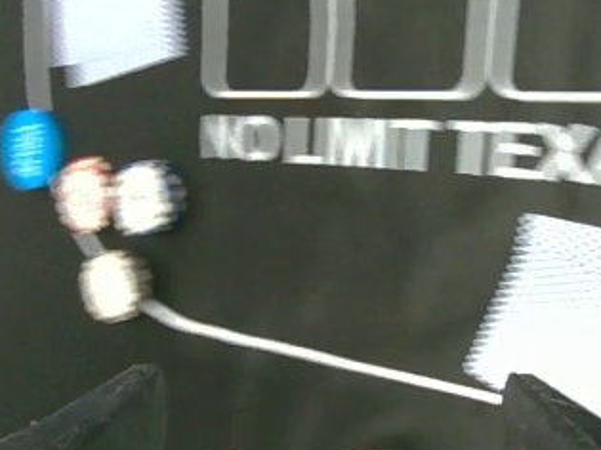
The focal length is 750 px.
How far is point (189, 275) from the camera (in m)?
0.42
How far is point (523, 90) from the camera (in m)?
0.30
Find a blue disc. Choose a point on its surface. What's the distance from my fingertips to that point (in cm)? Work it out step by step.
Where the fingertips would meet: pixel (332, 385), depth ≈ 14.9 cm
Blue disc: pixel (31, 136), depth ≈ 47.1 cm
Forward = object depth − fingertip depth = 47.1 − 14.9 = 32.2 cm
Right of the fingertips ≈ -19.6 cm
Down from the fingertips ≈ -11.6 cm
Straight-line distance = √(forward² + right² + down²) = √(32.2² + (-19.6)² + (-11.6)²) = 39.4 cm
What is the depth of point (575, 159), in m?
0.29
